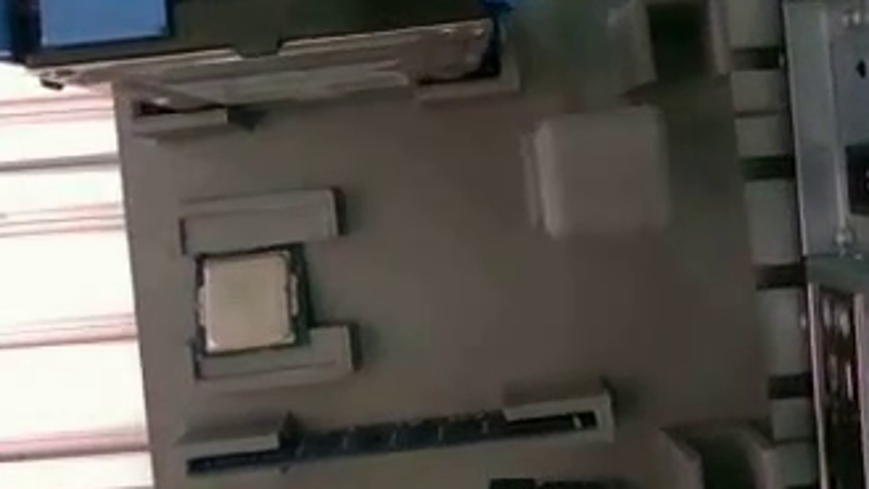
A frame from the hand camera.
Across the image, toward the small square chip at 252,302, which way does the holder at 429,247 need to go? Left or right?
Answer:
left
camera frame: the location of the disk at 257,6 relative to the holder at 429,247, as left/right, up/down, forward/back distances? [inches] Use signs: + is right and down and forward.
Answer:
(-1.2, -2.7, -5.7)
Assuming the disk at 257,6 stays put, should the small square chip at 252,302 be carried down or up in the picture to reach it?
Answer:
up
